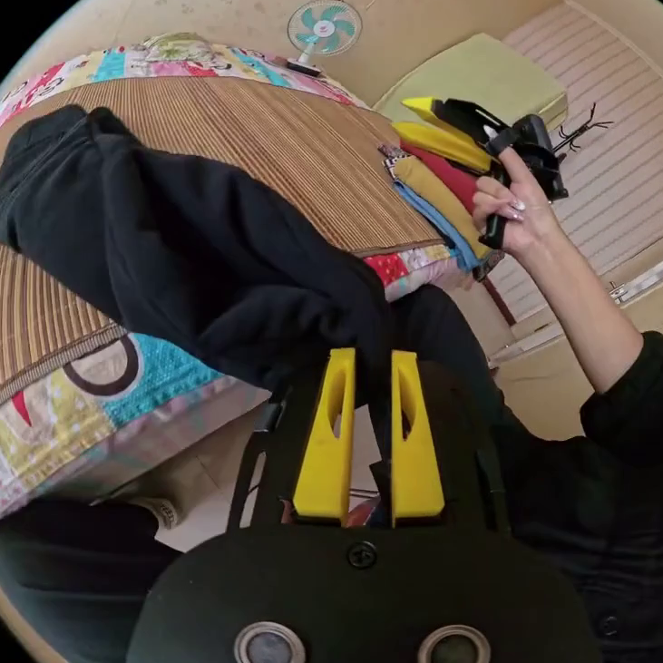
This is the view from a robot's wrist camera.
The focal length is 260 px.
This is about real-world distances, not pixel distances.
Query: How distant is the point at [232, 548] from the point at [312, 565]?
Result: ~2.0 cm
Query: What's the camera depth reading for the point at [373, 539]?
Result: ~4.4 cm
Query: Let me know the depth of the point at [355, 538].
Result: ~4.5 cm
